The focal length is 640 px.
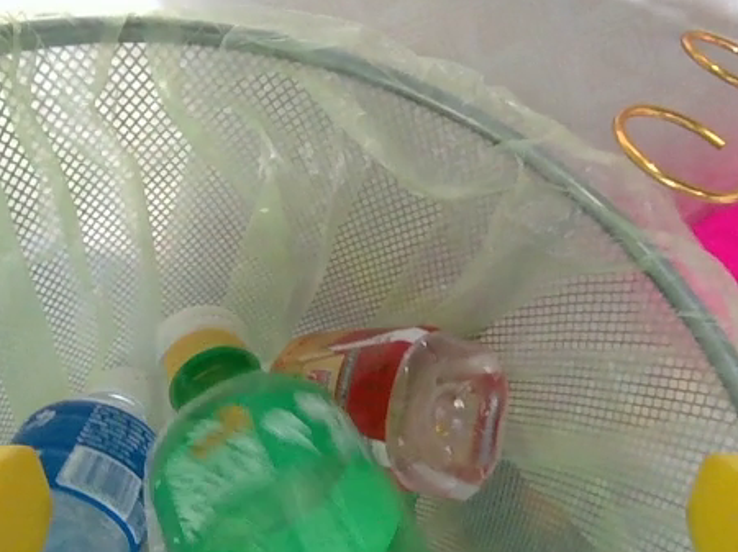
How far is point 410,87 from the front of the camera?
0.226 metres

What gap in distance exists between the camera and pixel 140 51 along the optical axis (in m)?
0.203

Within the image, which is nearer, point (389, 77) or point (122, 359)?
point (389, 77)

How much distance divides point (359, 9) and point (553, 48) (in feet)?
0.335

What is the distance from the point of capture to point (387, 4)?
325mm

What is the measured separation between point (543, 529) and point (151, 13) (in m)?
0.223

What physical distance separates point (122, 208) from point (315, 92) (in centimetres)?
8.3

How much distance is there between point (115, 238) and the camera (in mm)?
243

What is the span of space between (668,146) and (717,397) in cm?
23.0

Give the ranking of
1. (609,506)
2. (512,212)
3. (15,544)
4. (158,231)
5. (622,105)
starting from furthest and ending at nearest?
(622,105), (158,231), (512,212), (609,506), (15,544)

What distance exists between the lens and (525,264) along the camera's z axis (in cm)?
23.5

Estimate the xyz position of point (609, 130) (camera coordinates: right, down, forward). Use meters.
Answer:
(0.137, -0.083, 0.369)

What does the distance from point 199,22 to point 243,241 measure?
8.9cm

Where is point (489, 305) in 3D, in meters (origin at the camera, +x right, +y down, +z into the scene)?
(0.047, 0.012, 0.252)

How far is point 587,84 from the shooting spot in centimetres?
34.8

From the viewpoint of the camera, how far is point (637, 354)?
208 mm

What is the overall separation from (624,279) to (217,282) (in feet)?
0.544

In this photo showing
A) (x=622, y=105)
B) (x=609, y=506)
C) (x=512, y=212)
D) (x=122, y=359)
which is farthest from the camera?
(x=622, y=105)

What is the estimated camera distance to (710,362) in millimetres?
190

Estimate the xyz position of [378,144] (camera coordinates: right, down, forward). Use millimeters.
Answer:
(3, -47, 234)

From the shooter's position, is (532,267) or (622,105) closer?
(532,267)

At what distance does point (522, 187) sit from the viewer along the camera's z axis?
0.225 metres
